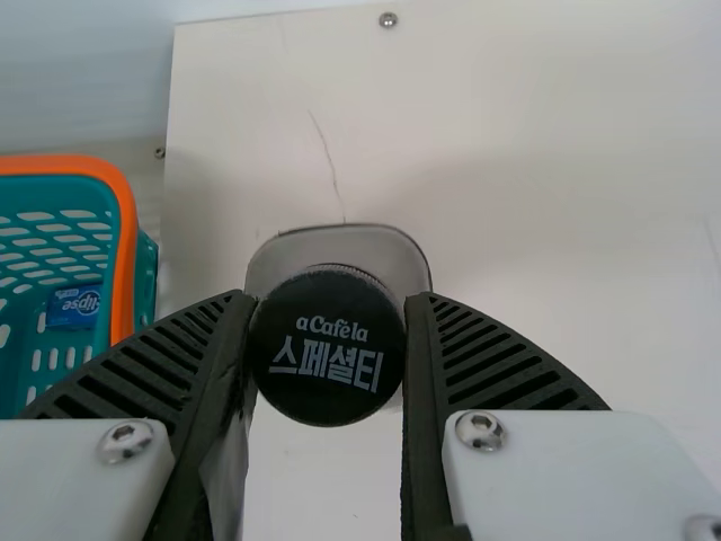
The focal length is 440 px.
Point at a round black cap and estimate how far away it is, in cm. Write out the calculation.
Location: (327, 338)
Edges: (258, 385), (397, 310)
Size in the image = sqrt((397 - 258)^2 + (385 - 310)^2) = 158 px
Actual size: about 3.8 cm
Depth = focal length * actual size / size in the image = 440 * 3.8 / 158 = 10.6 cm
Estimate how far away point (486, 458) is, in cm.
6.3
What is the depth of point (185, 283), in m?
0.286
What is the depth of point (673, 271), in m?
0.269
